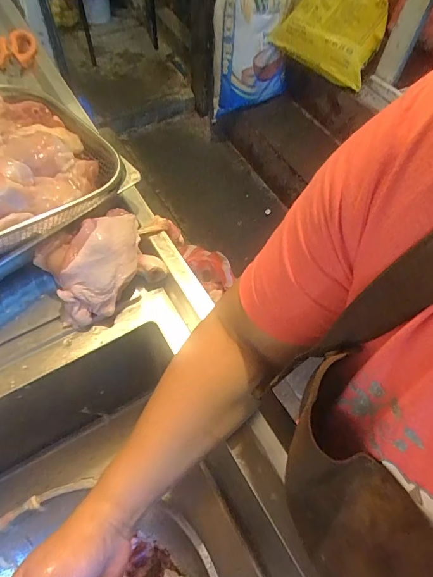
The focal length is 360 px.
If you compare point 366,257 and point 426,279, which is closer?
point 426,279

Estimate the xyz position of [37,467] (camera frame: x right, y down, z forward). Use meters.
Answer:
(-0.255, 0.255, 0.512)

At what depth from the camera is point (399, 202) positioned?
0.601 feet

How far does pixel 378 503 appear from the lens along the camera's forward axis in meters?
0.218

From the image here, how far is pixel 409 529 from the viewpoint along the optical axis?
0.663 ft

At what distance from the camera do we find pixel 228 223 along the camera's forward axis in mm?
1695

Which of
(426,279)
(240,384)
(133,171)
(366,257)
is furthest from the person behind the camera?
(133,171)

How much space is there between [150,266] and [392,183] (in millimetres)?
299

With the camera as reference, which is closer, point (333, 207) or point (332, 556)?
point (333, 207)

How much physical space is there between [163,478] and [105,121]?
1.913m

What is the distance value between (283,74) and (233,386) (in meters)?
1.727

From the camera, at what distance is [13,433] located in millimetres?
455

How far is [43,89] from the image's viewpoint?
62.7 cm

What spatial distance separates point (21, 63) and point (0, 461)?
68.1cm

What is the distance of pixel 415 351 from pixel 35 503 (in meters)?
0.450

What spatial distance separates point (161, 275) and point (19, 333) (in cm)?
17.1

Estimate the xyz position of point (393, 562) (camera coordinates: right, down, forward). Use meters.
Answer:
(0.100, 0.154, 0.203)

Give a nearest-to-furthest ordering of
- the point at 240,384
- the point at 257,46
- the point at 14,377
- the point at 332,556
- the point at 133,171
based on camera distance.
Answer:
the point at 332,556, the point at 240,384, the point at 14,377, the point at 133,171, the point at 257,46

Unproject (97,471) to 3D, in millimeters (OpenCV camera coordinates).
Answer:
(-175, 270, 532)

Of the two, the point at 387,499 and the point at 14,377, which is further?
the point at 14,377

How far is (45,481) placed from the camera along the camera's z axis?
1.682 ft

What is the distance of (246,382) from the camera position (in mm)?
323

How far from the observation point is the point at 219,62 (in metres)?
1.568
